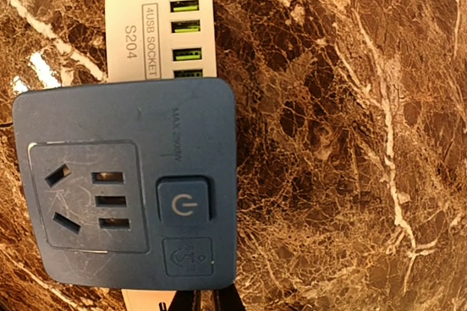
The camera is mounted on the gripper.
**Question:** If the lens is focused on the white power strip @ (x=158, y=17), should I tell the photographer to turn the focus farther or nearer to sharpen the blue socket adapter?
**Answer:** nearer

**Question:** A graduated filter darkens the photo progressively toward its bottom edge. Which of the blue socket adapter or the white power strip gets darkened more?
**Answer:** the blue socket adapter

